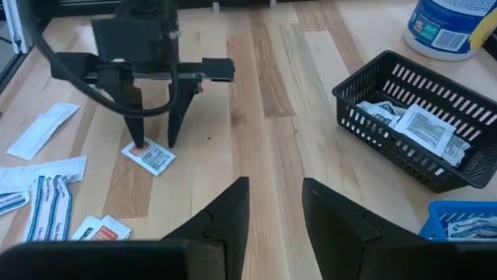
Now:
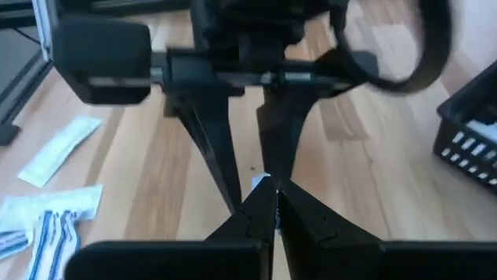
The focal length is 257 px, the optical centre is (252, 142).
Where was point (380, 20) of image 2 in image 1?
[311, 26]
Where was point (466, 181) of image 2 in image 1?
[359, 142]
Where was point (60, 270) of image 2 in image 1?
[57, 218]
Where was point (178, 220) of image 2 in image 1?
[151, 177]
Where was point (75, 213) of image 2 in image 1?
[65, 176]
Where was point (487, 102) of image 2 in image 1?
[376, 88]
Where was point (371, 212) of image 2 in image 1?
[293, 164]
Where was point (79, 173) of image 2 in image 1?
[64, 148]
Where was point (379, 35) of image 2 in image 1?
[308, 38]
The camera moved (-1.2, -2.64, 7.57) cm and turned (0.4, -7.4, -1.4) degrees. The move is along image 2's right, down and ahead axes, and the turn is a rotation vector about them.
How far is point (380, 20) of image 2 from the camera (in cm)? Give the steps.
In image 1: (311, 26)
Lens distortion: small
Without the rotation = (311, 26) rotated by (-0.4, 7.4, 1.4) degrees = (350, 26)
Shift in x = 350 − 380 = -30 px
Pixels from centre = 350 − 252 = 98 px
Depth = (focal length × move right − pixels from centre × move ahead) ÷ shift = (257 × (-1.2) − 98 × 7.57) ÷ (-30) = (-308.4 − 741.86) ÷ (-30) = -1050.26 ÷ (-30) = 35.0 cm
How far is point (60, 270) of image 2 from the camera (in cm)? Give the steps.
In image 1: (57, 218)
Lens distortion: small
Without the rotation = (57, 218) rotated by (-0.4, 7.4, 1.4) degrees = (103, 210)
Shift in y = 210 − 270 = -60 px
Pixels from centre = 210 − 142 = 68 px
Depth = (focal length × move down − pixels from centre × move ahead) ÷ shift = (257 × (-2.64) − 68 × 7.57) ÷ (-60) = (-678.48 − 514.76) ÷ (-60) = -1193.24 ÷ (-60) = 19.9 cm
